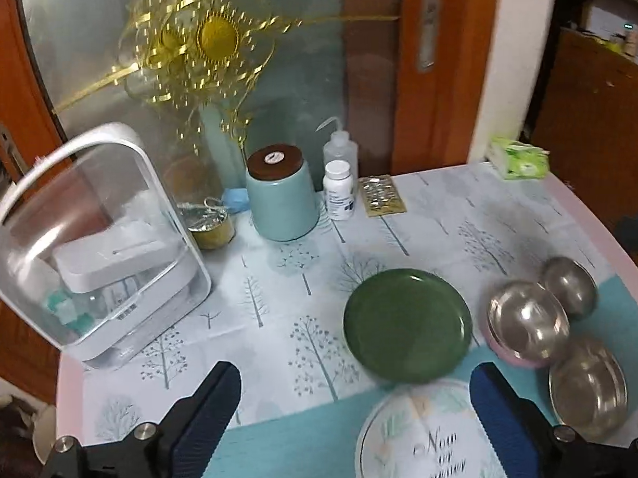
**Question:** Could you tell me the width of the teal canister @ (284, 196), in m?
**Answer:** 0.101 metres

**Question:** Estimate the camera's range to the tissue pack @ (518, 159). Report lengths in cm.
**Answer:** 61.8 centimetres

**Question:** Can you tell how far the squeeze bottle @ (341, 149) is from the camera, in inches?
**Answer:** 20.0 inches

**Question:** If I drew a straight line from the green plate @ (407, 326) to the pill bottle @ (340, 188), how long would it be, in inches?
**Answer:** 9.5 inches

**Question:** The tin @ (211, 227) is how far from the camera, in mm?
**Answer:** 490 millimetres

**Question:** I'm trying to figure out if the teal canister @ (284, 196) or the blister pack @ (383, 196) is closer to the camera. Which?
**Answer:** the teal canister

